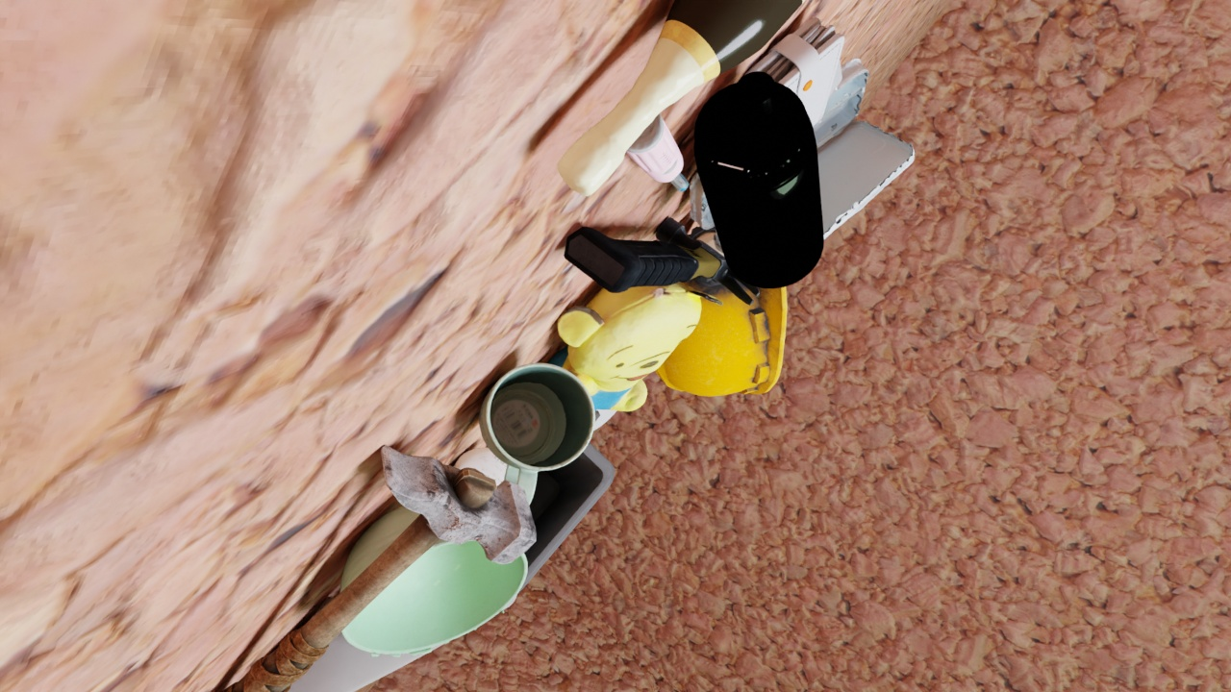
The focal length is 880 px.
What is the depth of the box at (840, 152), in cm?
83.3
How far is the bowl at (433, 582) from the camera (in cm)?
71.6
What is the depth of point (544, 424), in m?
0.67
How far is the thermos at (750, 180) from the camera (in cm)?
66.8
